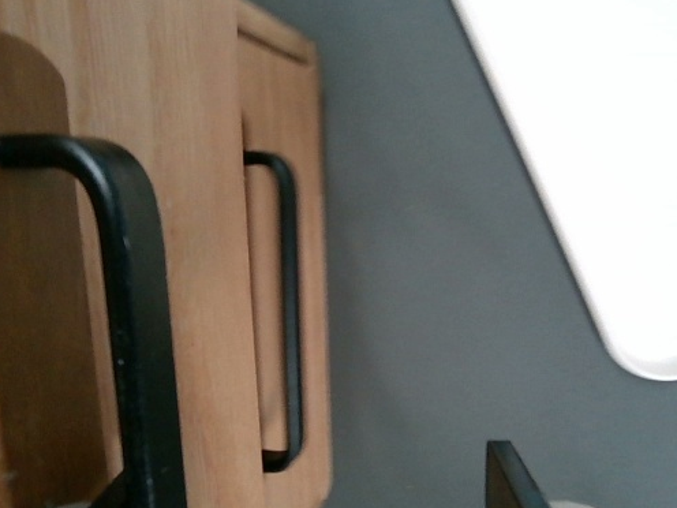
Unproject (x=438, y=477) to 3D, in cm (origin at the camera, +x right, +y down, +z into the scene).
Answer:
(7.8, 17.4, 40.1)

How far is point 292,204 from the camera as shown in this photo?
0.278 metres

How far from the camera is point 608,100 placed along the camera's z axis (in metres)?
0.327

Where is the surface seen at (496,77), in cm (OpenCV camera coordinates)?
(10.4, -11.7, 34.7)

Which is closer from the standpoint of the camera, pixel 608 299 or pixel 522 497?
pixel 522 497

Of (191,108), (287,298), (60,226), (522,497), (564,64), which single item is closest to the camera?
(522,497)

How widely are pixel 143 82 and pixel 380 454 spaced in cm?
34.1

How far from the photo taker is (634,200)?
0.329m

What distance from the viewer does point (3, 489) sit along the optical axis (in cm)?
12.1

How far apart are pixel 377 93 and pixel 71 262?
0.281 metres

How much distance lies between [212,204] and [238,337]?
0.055 m

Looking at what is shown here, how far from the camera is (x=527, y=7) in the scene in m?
0.335

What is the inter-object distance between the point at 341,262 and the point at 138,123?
0.826 ft

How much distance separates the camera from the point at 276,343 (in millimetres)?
289

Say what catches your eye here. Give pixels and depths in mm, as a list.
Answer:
- tray [653, 122]: 320 mm

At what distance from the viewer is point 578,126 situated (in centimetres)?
33.4

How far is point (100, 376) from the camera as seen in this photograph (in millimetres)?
150

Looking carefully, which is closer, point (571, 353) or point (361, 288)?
point (571, 353)
